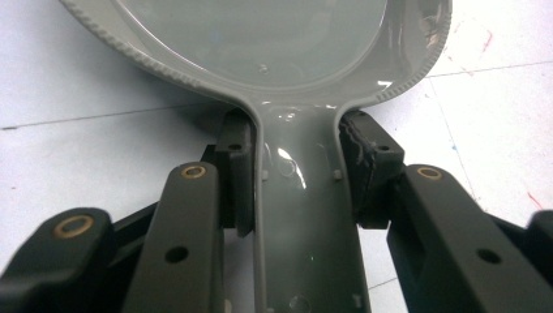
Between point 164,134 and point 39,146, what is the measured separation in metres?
0.041

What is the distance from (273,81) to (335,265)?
8.1 cm

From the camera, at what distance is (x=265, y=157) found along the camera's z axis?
9.3 cm

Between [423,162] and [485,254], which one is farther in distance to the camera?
[423,162]

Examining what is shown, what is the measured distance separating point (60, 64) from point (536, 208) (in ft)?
0.773

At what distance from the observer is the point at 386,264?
12.1 centimetres

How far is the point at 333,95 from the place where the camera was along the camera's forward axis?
0.113 metres

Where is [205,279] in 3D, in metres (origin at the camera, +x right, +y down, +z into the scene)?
(-0.012, 0.021, 0.049)

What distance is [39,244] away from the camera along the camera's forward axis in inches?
2.09

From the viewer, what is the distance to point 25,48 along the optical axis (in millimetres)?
103

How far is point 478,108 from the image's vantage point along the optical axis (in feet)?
0.522

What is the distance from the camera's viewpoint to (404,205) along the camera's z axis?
0.076 m

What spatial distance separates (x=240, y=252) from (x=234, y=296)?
16 mm

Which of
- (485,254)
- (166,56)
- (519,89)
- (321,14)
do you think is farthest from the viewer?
(519,89)

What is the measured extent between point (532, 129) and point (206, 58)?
0.190 metres

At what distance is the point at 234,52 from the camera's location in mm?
124

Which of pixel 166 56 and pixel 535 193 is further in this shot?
pixel 535 193

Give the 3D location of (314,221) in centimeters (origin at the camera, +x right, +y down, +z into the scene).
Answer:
(1.2, 2.0, 8.6)

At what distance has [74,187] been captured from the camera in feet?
0.317

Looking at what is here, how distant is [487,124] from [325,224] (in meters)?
0.133

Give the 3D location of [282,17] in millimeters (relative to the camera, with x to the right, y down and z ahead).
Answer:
(3, -65, 133)

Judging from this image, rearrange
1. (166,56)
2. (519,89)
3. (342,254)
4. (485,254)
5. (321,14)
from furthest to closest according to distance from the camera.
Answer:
1. (519,89)
2. (321,14)
3. (166,56)
4. (342,254)
5. (485,254)

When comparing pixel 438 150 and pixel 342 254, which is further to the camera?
pixel 438 150
